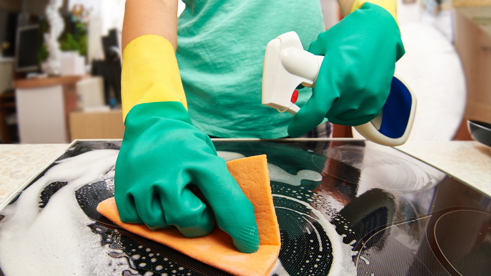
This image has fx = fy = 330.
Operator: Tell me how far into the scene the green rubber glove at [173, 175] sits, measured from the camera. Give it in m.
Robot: 0.336 metres.
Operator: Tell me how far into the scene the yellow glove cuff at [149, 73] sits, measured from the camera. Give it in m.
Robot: 0.460 metres.
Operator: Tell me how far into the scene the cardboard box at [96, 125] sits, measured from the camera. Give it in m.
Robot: 1.648 metres.
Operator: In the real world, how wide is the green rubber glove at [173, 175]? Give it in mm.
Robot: 118 millimetres.
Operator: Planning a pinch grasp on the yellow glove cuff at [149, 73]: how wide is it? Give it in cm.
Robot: 9.8 centimetres.
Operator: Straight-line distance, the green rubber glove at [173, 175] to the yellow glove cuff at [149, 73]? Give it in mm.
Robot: 188 millimetres.
